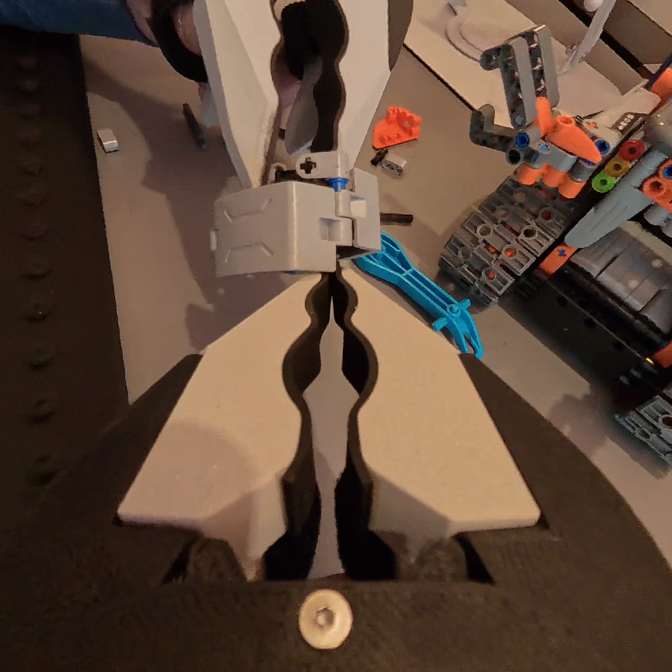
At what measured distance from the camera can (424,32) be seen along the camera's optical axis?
0.39 metres

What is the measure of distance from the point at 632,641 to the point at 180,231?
241mm

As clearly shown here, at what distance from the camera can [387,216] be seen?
267mm

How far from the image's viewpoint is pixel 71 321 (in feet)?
0.60

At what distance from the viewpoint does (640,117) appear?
17.7 centimetres

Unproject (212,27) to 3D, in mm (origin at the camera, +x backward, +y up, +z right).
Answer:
(-129, 94, -37)

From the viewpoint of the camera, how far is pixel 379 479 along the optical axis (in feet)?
0.23

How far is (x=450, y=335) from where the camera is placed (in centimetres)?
23.6

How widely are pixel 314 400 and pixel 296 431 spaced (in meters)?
0.13

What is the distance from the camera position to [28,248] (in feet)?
0.64

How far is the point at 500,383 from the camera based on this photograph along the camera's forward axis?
8.9 centimetres

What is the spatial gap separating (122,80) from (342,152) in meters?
0.23

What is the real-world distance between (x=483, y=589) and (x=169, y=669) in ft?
0.12

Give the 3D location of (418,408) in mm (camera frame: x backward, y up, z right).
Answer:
(-83, -13, 15)

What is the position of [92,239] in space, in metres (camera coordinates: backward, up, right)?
(-0.211, 0.047, -0.117)

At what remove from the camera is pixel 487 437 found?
0.255ft
